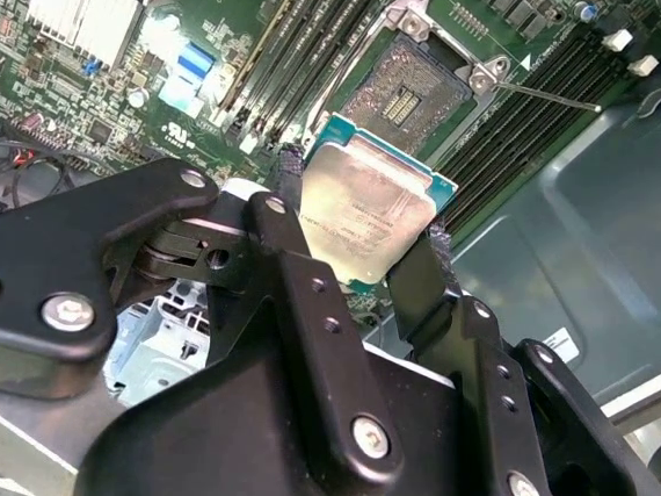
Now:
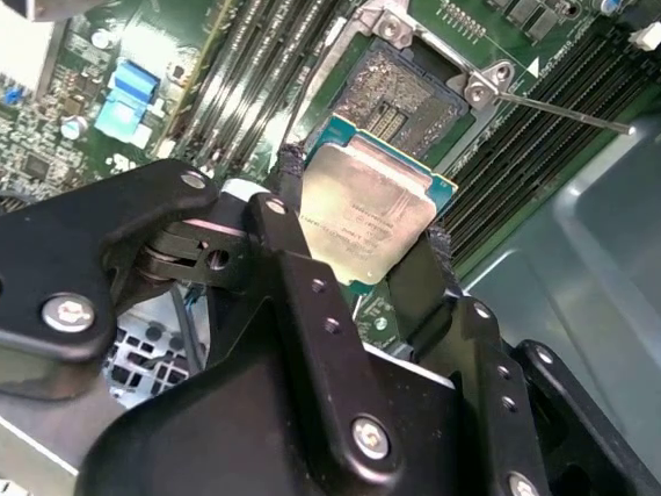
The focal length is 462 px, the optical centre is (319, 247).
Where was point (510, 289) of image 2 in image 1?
[501, 248]
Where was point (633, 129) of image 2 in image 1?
[605, 117]
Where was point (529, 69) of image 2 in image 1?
[522, 63]
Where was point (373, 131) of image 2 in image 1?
[391, 112]
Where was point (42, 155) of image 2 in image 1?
[106, 121]
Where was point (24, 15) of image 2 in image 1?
[141, 1]
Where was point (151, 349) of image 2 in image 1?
[181, 301]
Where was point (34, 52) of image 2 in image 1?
[114, 32]
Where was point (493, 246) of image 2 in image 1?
[487, 215]
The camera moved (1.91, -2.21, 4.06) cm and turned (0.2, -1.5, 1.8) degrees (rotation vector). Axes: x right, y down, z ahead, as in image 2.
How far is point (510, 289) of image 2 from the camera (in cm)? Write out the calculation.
Match in image 1: (501, 248)
Lens distortion: small
Without the rotation = (501, 248) rotated by (-0.2, 1.5, -1.8) degrees = (515, 244)
Shift in y = 244 − 289 = -45 px
Pixels from centre = 244 − 247 = -3 px
Depth = (focal length × move down − pixels from centre × move ahead) / shift = (462 × (-2.21) − (-3) × 4.06) / (-45) = (-1021.02 − (-12.18)) / (-45) = -1008.84 / (-45) = 22.4 cm
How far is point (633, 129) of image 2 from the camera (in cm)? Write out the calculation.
Match in image 1: (605, 117)
Lens distortion: small
Without the rotation = (605, 117) rotated by (-0.2, 1.5, -1.8) degrees = (617, 107)
Shift in y = 107 − 129 = -22 px
Pixels from centre = 107 − 247 = -140 px
Depth = (focal length × move down − pixels from centre × move ahead) / shift = (462 × (-2.21) − (-140) × 4.06) / (-22) = (-1021.02 − (-568.4)) / (-22) = -452.62 / (-22) = 20.6 cm
